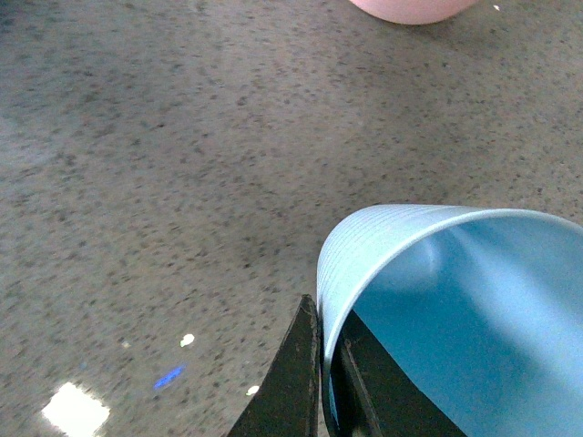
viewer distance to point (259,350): 16 cm
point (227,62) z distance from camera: 17 cm
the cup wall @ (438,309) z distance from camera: 15 cm
